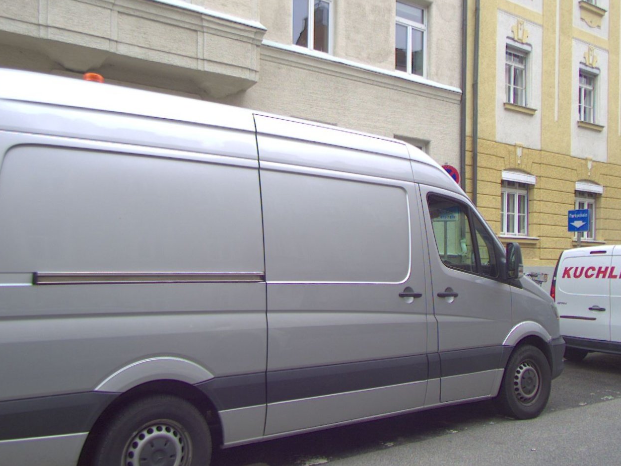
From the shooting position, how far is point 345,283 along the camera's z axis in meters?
3.65

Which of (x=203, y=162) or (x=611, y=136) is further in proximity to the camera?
(x=611, y=136)

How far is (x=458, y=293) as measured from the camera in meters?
4.40

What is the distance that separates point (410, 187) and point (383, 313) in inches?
43.4

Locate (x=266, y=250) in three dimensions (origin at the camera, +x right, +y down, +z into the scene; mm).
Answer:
(-307, 114, 3370)

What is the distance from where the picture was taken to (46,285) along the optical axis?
2.57 meters

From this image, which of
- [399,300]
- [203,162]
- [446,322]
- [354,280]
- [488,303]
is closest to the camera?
[203,162]

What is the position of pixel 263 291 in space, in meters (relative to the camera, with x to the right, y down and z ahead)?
(-0.32, 0.38, 3.27)

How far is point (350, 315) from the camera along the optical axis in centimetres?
363

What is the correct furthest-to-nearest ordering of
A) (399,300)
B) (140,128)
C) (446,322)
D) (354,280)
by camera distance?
(446,322) → (399,300) → (354,280) → (140,128)

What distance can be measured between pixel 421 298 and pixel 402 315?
0.27 metres

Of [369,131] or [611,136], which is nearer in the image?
[369,131]

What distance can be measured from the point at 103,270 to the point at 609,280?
6.94 metres

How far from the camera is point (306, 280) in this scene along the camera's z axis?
3455 millimetres

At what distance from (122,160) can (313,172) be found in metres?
1.40

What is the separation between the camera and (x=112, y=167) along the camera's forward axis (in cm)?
289

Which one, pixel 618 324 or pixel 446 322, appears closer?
pixel 446 322

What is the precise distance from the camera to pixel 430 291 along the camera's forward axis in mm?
4231

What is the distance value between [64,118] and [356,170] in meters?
2.12

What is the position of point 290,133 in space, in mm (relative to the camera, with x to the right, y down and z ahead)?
(-156, -715, 3679)

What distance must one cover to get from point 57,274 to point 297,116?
79.7 inches

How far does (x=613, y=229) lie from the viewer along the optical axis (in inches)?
703

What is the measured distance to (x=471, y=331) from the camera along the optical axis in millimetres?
4425
